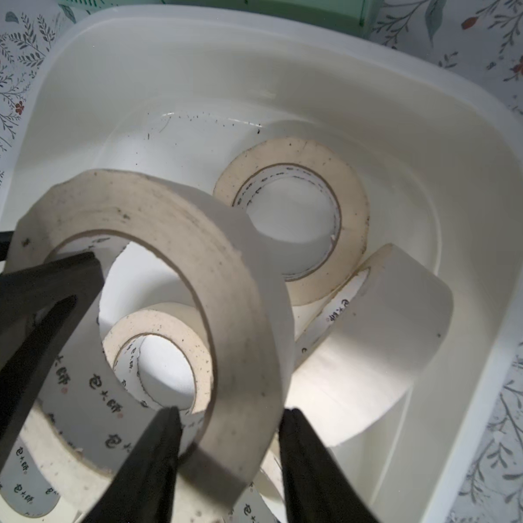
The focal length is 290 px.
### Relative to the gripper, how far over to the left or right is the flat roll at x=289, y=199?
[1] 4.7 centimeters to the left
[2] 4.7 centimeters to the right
2

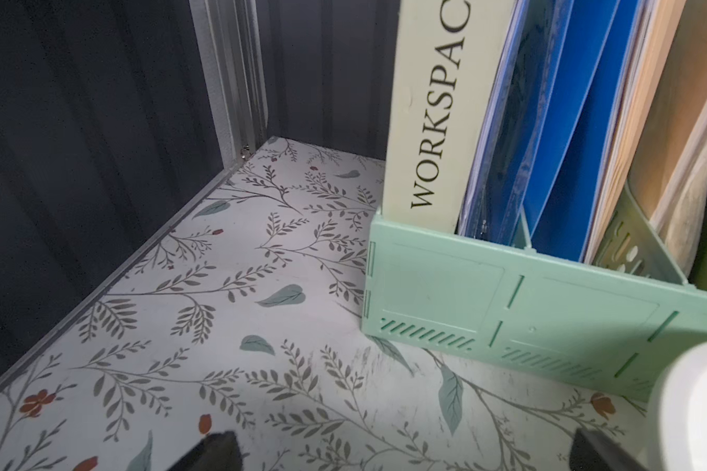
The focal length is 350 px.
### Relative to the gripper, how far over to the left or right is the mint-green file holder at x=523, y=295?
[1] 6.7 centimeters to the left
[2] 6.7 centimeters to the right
2

